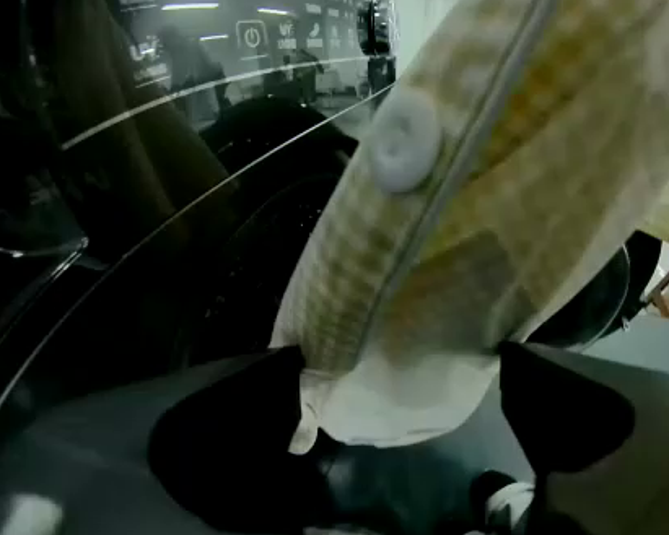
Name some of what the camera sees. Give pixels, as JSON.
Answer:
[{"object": "garment", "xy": [531, 134]}]

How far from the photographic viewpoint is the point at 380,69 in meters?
0.193

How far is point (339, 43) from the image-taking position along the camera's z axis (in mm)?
132

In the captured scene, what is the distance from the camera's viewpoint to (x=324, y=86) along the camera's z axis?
0.141 meters

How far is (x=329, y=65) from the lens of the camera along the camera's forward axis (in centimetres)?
13.6
